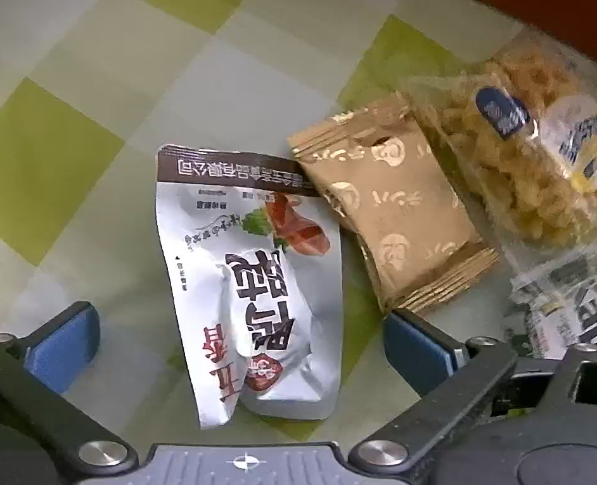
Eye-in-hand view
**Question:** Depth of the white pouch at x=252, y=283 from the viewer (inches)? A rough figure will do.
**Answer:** approx. 6 inches

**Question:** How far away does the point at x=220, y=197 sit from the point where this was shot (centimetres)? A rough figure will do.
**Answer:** approx. 15 centimetres

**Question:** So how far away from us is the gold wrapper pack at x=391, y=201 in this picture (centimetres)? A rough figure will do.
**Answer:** approx. 16 centimetres

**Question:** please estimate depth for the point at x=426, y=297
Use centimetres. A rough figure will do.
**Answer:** approx. 16 centimetres

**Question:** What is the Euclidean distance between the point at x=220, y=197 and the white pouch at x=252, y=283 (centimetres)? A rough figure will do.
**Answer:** approx. 3 centimetres

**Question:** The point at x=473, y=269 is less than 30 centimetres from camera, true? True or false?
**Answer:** true

